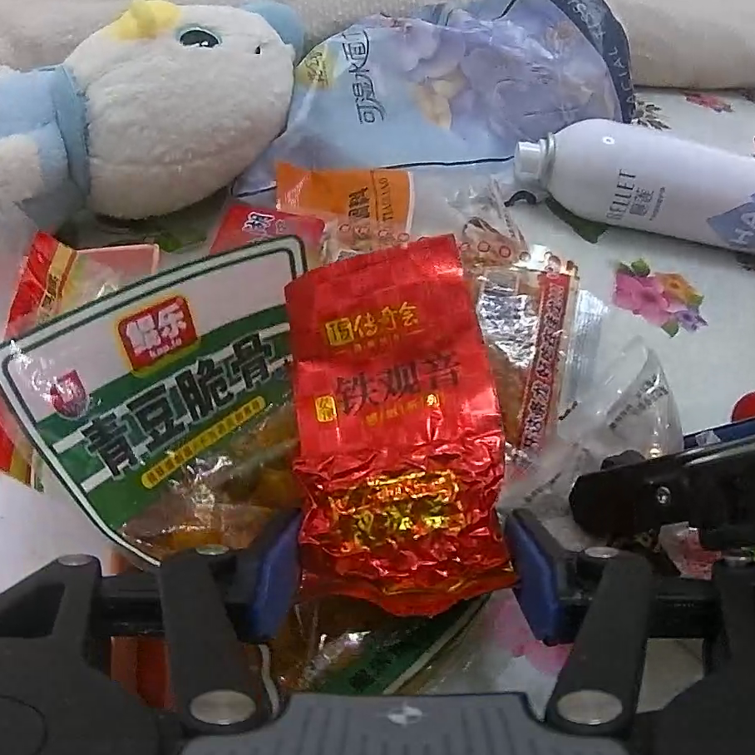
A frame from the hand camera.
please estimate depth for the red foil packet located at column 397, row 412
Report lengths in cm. 15.3 centimetres
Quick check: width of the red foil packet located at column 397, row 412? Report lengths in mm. 51 millimetres
